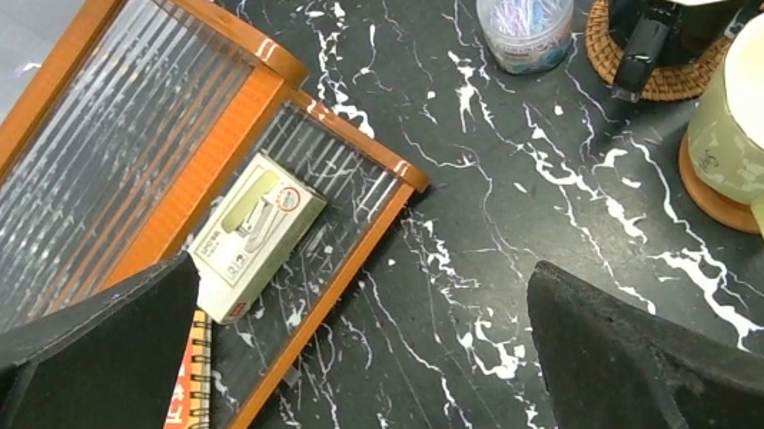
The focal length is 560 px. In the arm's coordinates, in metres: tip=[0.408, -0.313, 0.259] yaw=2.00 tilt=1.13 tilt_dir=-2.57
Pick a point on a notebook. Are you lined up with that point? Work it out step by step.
Notebook: pixel (186, 425)
Where the gripper would land if lowered vertically: (468, 312)
Offset right in the picture ≈ -0.205 m
Offset up in the picture ≈ -0.080 m
Picture right, in the arm's axes = (cos(yaw), sin(yaw)) = (cos(2.00), sin(2.00)) = (-0.416, 0.909)
Picture up, in the arm's axes = (-sin(yaw), cos(yaw)) = (-0.909, -0.416)
Move = offset right × picture right + offset up × picture up = -0.205 × (-0.416, 0.909) + (-0.080) × (-0.909, -0.416) = (0.158, -0.153) m
Target = tip + move = (0.408, -0.313) + (0.158, -0.153) = (0.566, -0.466) m
Distance to move = √(0.158² + (-0.153)²) = 0.220 m
Lined up (within 0.02 m)? 0.220 ≥ 0.02, so no
